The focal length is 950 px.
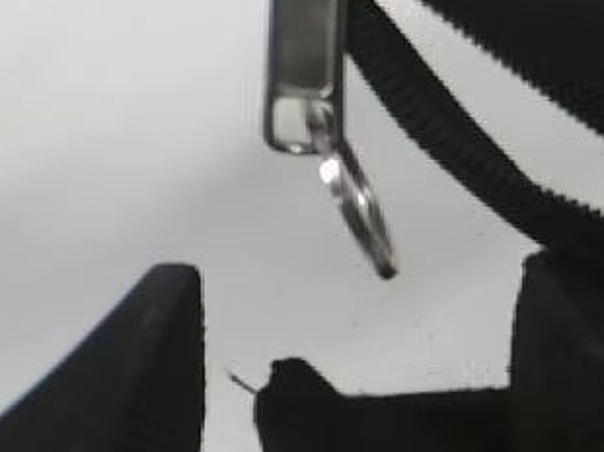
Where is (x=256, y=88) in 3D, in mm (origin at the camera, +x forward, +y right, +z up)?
(378, -18, 54)

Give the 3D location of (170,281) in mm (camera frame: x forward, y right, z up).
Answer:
(112, -15, -6)

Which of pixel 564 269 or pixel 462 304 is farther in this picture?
pixel 462 304

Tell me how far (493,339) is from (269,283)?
0.082 m

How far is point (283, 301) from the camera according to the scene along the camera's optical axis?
13.14 inches

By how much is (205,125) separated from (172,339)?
28.1cm

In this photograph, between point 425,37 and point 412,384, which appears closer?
point 412,384

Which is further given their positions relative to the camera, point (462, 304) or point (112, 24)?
point (112, 24)

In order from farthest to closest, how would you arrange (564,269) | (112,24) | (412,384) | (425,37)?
(112,24), (425,37), (412,384), (564,269)

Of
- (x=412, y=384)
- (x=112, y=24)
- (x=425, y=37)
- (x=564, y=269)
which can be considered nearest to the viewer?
(x=564, y=269)

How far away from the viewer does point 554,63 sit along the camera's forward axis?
0.112 metres

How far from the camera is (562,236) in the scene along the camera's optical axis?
0.122 metres

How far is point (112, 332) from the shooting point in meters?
0.101

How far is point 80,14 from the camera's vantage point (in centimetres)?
43.3

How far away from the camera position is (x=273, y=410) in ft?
0.421

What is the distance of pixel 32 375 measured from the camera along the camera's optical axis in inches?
14.19

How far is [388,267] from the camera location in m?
0.321

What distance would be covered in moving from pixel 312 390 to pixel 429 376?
182mm

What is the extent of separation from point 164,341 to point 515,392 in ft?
0.147

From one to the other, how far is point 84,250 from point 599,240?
28.2 cm

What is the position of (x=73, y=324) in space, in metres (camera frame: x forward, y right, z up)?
(0.363, -0.083, -0.035)

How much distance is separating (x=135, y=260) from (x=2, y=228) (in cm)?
6.7

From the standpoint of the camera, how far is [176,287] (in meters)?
0.109
